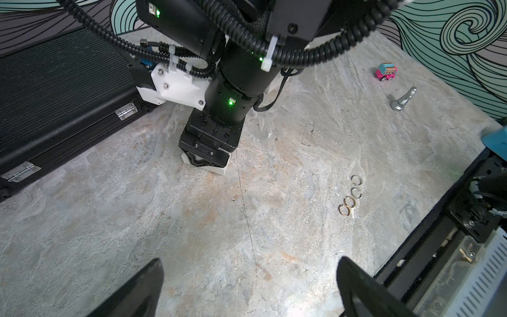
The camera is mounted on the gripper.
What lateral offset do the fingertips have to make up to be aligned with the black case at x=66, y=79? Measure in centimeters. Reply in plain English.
The side offset from the fingertips to the black case at x=66, y=79 works out to 31.1 cm to the left.
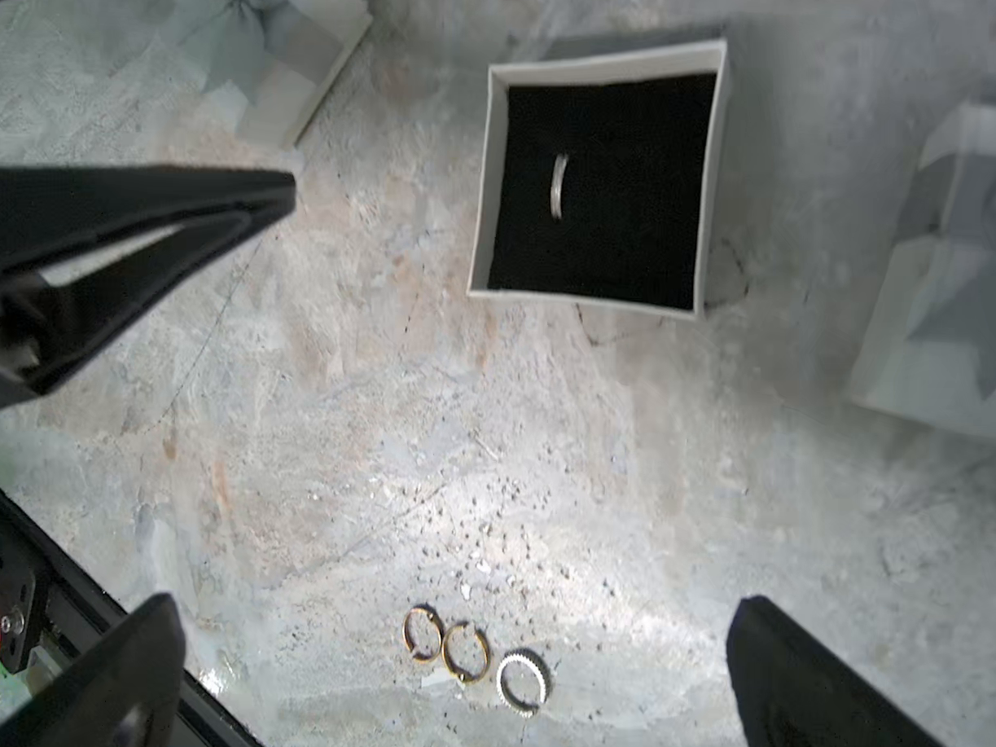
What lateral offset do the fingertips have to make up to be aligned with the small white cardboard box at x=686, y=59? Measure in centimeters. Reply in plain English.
The side offset from the fingertips to the small white cardboard box at x=686, y=59 works out to 7.4 cm to the right.
